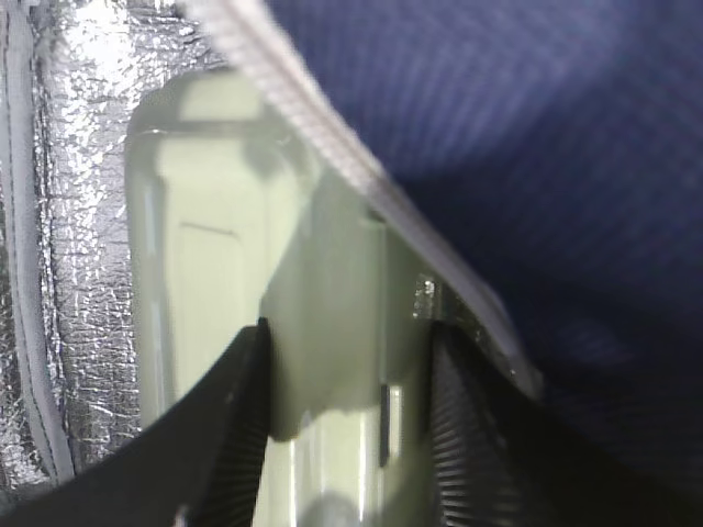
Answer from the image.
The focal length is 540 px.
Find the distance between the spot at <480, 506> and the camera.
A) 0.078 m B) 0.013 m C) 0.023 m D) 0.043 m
A)
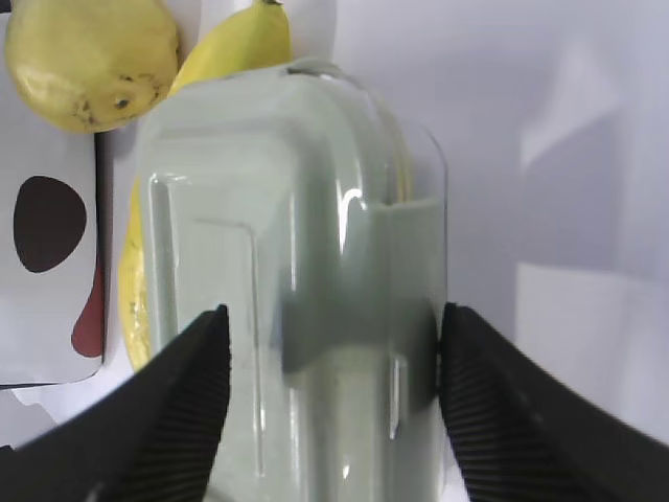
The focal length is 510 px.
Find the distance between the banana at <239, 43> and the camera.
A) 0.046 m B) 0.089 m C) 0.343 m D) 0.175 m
D)
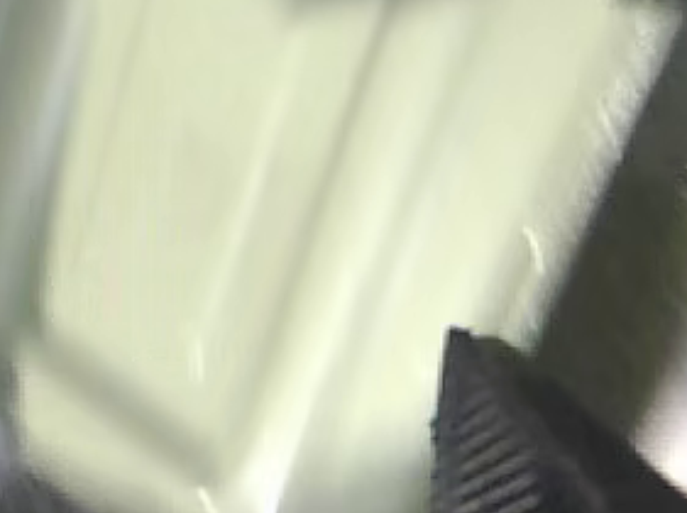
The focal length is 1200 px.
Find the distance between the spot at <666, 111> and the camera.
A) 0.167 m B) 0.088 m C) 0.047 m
A)
